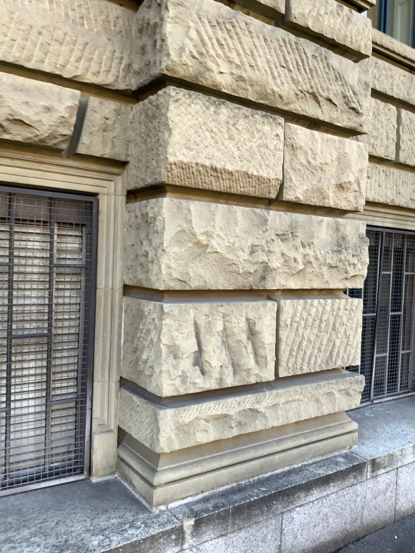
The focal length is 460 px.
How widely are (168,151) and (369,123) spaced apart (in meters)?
2.13

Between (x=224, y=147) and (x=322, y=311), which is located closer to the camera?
(x=224, y=147)

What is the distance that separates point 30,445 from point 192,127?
1868 mm

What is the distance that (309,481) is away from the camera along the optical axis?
8.71ft

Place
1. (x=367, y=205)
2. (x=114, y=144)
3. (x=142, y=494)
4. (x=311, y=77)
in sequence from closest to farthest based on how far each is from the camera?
(x=142, y=494), (x=114, y=144), (x=311, y=77), (x=367, y=205)

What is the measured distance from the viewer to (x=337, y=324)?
9.66 ft

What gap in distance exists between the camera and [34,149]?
2199 millimetres

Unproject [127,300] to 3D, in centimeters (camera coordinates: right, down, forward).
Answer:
(-42, 16, 244)

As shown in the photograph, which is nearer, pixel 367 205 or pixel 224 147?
pixel 224 147

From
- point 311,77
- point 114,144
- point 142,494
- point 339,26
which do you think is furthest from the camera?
point 339,26

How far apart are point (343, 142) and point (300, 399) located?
1615 millimetres

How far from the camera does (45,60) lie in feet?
7.17

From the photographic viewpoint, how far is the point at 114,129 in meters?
2.41

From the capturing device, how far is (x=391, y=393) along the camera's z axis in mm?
4410

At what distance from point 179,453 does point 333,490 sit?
3.49ft

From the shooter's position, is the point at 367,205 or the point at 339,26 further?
the point at 367,205

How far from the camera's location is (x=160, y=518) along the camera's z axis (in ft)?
7.01

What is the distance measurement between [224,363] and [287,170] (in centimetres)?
113

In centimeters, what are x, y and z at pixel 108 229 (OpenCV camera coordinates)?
(-54, -23, 251)

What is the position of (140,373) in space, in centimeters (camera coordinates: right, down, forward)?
(-33, 52, 232)

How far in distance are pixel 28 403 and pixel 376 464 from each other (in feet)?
7.13

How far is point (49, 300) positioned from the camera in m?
2.49

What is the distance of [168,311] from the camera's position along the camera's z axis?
221 cm
